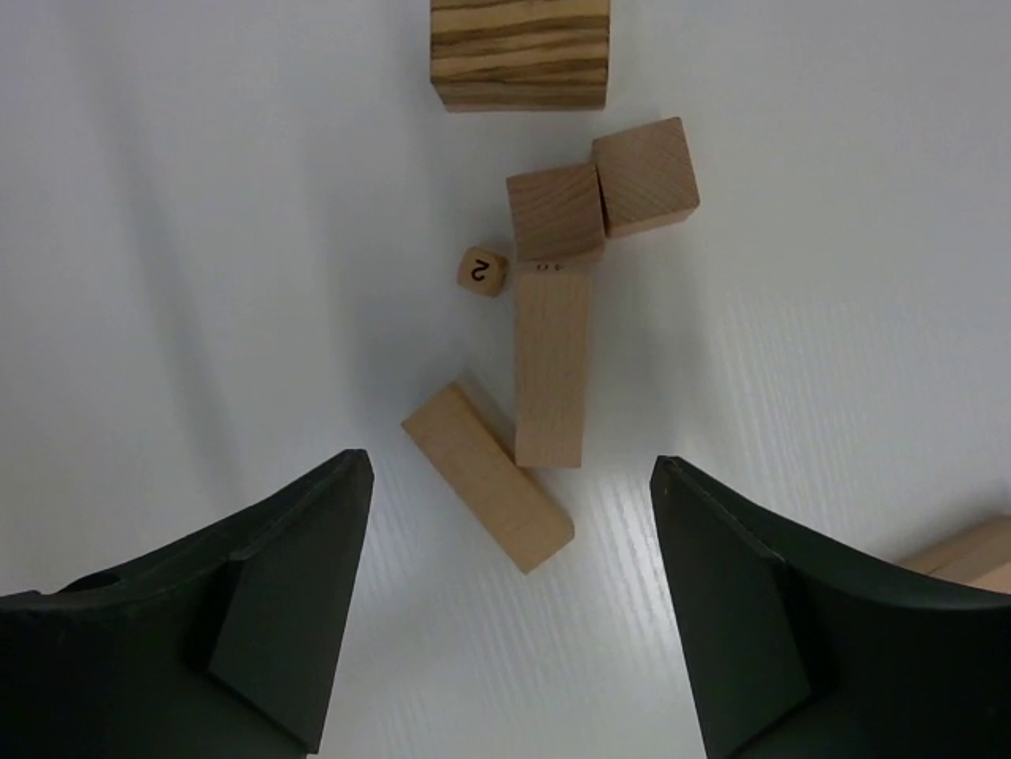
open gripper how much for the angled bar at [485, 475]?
0.9 in
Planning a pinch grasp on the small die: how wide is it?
0.7 in
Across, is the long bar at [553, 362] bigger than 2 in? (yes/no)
no
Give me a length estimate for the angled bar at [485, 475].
2.8 in
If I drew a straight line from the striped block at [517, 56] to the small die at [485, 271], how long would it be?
2.8 in
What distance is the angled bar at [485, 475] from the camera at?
9.0 in
